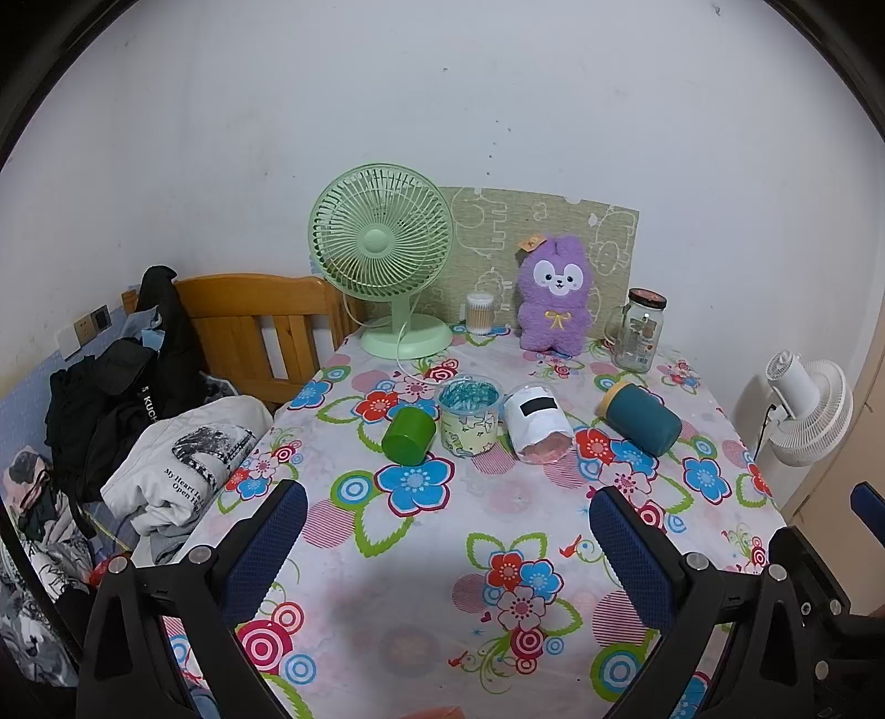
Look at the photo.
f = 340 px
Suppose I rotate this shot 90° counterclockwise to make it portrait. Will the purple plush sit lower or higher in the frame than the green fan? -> higher
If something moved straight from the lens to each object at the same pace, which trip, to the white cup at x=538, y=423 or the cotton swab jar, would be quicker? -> the white cup
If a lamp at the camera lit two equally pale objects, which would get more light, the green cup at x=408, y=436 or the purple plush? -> the green cup
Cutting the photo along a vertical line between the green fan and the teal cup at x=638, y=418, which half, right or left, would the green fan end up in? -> left
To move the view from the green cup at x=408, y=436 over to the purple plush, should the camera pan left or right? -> right
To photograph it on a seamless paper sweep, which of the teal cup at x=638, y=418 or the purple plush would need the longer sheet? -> the purple plush
